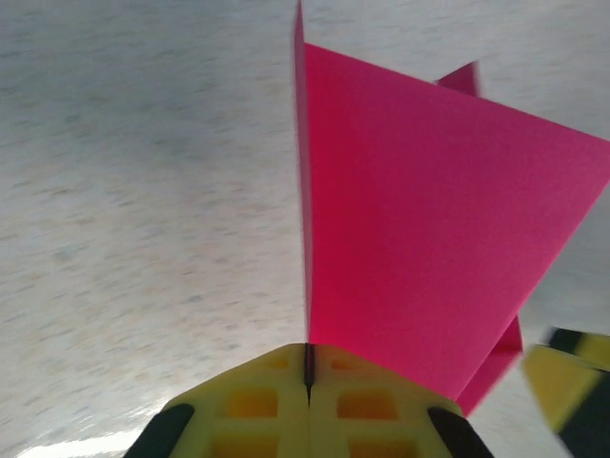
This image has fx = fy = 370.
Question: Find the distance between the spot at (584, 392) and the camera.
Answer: 16.3 centimeters

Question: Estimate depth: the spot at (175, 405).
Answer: 6.4 centimeters

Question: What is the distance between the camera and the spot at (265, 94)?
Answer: 23.5 centimeters

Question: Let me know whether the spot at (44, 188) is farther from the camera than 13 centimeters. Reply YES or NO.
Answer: YES

